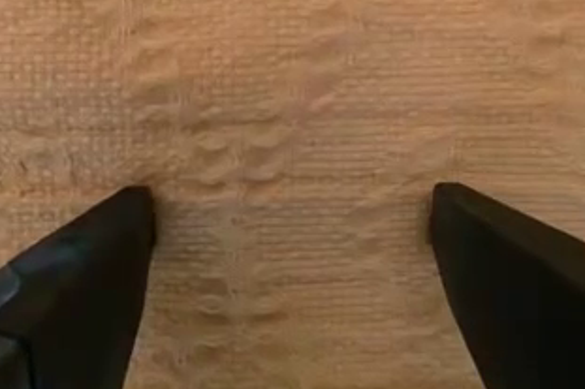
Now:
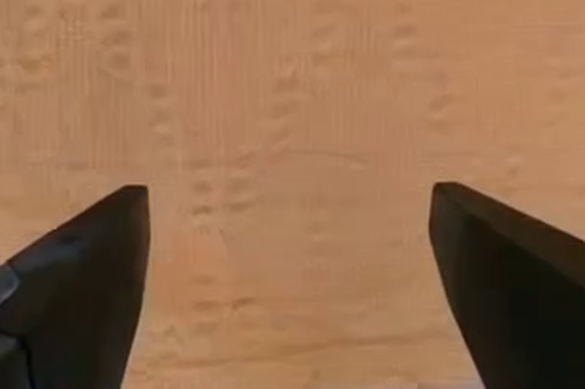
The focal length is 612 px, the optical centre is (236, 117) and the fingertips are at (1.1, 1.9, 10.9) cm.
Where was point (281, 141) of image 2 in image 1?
[319, 94]
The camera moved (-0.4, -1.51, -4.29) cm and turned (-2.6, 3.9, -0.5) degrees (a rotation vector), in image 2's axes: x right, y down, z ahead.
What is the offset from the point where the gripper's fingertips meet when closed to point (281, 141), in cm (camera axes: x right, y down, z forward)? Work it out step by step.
Same point in image 1: (319, 94)
Lens distortion: small
Without the rotation = (319, 94) rotated by (2.6, -3.9, 0.5) degrees = (277, 67)
Shift in y = 67 - 141 = -74 px
Pixels from centre = 67 - 117 = -50 px
Depth = (focal length · move down - pixels from centre · move ahead) / shift = (612 · (-1.51) - (-50) · (-4.29)) / (-74) = (-924.12 - 214.5) / (-74) = -1138.62 / (-74) = 15.4 cm
Right of the camera = (x - centre x) · depth / focal length = (281 - 236) · 15.4 / 612 = 1.1 cm
Down from the camera = (y - centre y) · depth / focal length = (141 - 117) · 15.4 / 612 = 0.6 cm
Offset = (right, down, depth) - fingertips = (1.1, 0.6, 15.4) - (1.1, 1.9, 10.9) = (0.0, -1.3, 4.5) cm
Between the fingers? no
